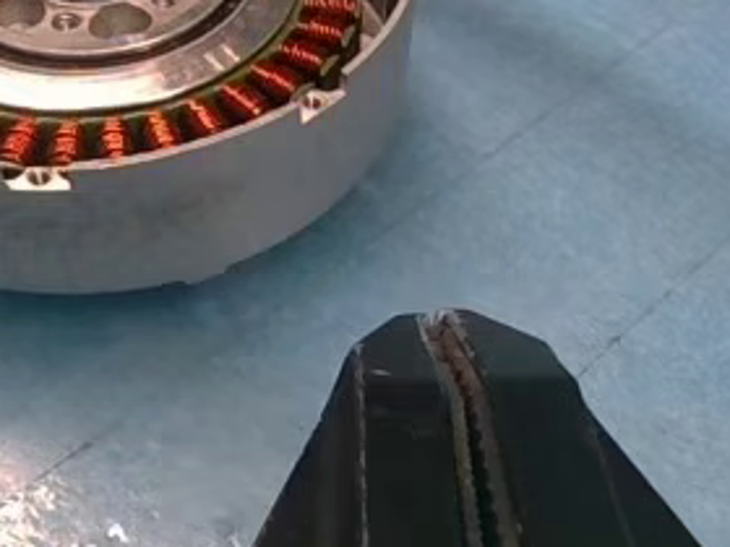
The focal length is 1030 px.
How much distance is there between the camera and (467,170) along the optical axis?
0.565 feet

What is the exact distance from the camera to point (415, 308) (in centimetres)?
15.5

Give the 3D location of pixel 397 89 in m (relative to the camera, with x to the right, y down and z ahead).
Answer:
(0.005, -0.027, 0.150)

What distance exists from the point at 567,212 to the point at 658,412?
1.46 inches

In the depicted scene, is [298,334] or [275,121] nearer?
[275,121]

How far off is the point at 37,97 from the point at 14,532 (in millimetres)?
57

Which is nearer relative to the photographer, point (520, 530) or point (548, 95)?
point (520, 530)

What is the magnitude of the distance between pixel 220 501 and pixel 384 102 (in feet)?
0.196

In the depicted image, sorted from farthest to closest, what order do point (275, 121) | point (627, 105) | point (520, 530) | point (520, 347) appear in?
point (627, 105)
point (275, 121)
point (520, 347)
point (520, 530)

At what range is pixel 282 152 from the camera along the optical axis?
0.434ft

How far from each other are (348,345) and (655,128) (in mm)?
70

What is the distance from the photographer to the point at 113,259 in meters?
0.133

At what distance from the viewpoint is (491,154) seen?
0.573ft

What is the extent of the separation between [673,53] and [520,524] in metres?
0.144

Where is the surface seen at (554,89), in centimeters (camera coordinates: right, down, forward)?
(3.4, -3.3, 18.5)

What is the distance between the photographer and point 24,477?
5.34 inches

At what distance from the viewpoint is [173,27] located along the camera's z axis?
145 mm

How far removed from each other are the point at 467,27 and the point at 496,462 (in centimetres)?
13.4

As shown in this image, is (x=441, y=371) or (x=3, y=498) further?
(x=3, y=498)

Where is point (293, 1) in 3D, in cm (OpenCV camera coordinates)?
(-1.1, -4.1, 15.1)

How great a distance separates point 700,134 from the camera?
18.0 centimetres

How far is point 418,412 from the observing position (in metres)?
0.079

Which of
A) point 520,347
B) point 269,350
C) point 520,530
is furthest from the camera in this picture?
point 269,350
